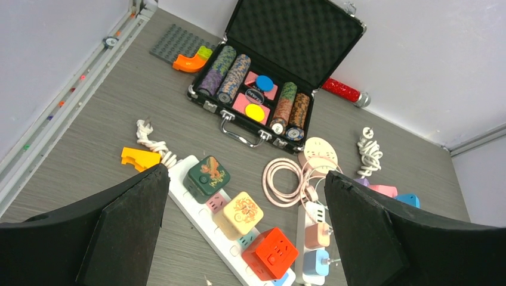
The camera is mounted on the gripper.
Question: How far must the end effector move forward until its tips are level with the white power strip at column 199, row 211?
Answer: 0.118 metres

Question: sideways offset the white power strip at column 199, row 211 vs gripper
Answer: 0.090 metres left

